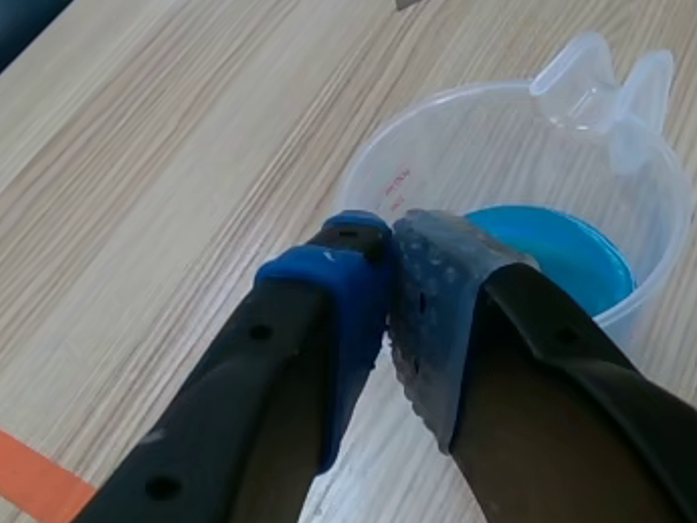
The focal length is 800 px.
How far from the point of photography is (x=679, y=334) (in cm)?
27.8

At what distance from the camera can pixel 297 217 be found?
1.133 ft

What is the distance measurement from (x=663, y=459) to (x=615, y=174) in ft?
0.611

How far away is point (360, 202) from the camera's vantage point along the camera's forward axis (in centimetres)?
24.3

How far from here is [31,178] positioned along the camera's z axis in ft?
1.309

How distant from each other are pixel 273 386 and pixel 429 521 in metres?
0.191

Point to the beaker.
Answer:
(469, 154)

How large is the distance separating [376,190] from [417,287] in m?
0.131

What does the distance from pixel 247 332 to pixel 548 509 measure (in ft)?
0.130

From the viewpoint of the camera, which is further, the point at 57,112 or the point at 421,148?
the point at 57,112

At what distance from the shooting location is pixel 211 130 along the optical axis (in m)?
0.392

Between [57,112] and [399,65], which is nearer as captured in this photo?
[399,65]

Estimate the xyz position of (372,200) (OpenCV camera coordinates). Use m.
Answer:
(0.007, -0.019, 0.248)

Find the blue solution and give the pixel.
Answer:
(550, 251)

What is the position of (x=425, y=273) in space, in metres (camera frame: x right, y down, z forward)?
(0.011, 0.002, 0.118)

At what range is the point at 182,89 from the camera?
416 millimetres

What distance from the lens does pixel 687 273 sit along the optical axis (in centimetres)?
29.1

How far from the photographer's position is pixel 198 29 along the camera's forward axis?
0.446m

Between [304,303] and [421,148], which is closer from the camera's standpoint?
[304,303]
